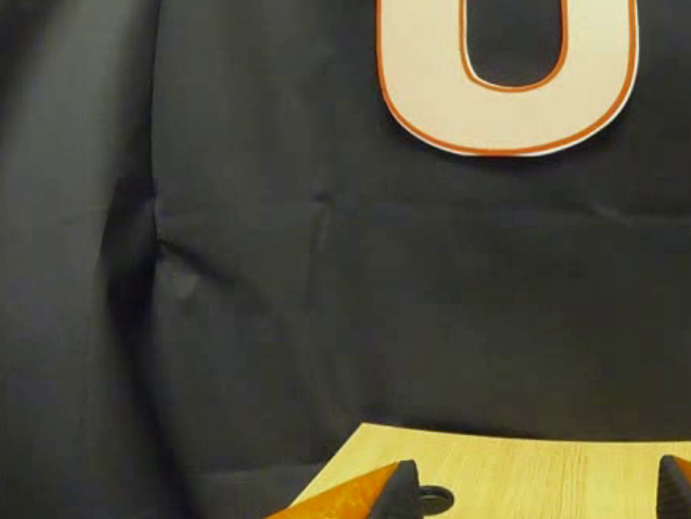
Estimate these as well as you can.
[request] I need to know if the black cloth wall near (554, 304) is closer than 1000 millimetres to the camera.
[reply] Yes
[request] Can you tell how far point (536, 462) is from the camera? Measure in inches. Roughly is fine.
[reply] About 21 inches.
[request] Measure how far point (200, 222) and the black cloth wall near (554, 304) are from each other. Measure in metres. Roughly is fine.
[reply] My estimate is 0.46 metres.
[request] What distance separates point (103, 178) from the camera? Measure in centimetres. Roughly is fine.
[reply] Roughly 58 centimetres.
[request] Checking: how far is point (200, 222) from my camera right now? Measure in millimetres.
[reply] Close to 654 millimetres.
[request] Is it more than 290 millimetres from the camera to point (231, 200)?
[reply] Yes
